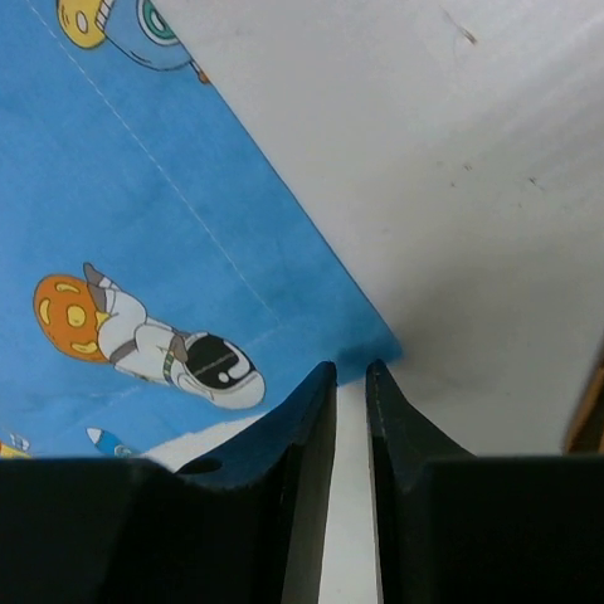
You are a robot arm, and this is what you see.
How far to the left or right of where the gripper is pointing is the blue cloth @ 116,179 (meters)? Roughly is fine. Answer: Probably 0.07 m to the left.
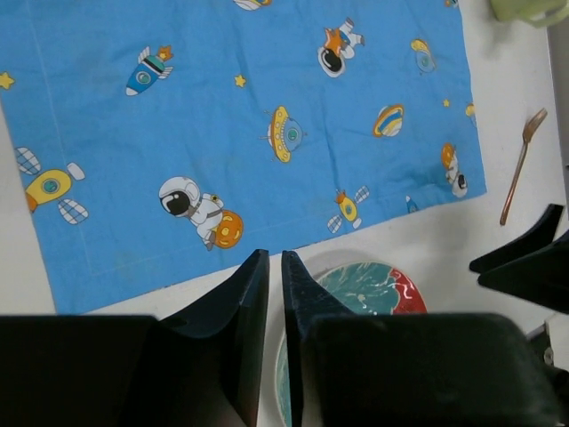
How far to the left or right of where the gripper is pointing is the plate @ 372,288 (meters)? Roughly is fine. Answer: Probably 0.10 m to the right.
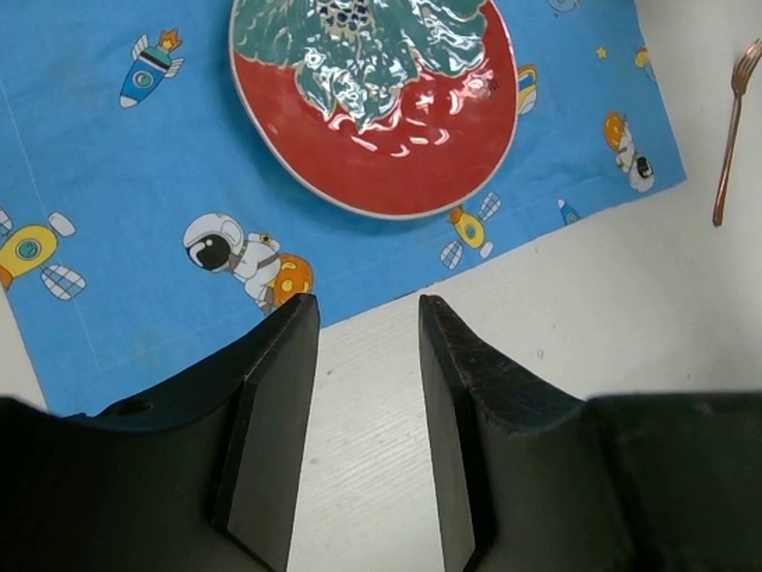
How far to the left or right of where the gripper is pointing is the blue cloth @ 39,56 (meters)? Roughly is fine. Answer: Probably 0.19 m to the left.
